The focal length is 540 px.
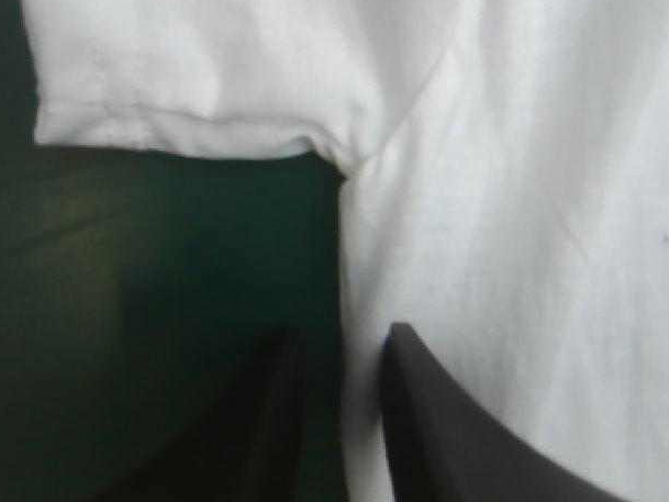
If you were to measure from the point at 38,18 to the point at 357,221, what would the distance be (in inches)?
2.65

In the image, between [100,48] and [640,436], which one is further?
[640,436]

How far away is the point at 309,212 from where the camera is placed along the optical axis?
0.11 m

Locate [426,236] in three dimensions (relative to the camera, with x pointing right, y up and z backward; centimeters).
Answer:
(1.9, 0.3, -11.2)

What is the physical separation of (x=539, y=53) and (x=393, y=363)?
0.229 ft

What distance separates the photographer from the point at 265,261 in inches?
4.39

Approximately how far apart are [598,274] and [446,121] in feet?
0.16

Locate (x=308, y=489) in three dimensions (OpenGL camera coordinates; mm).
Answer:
(-6, -54, -128)

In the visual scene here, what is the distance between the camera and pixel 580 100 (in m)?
0.11

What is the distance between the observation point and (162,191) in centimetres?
10.6

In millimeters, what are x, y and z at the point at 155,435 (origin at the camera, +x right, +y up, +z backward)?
(-39, -40, -122)

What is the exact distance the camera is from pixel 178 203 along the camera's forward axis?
107mm

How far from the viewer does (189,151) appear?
4.07 inches

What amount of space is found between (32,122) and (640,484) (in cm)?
15.4

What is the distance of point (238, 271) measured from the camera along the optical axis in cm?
11.2

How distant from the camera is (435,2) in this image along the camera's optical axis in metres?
0.10

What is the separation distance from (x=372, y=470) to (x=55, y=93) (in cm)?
9.9

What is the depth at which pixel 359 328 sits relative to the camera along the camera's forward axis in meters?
0.12
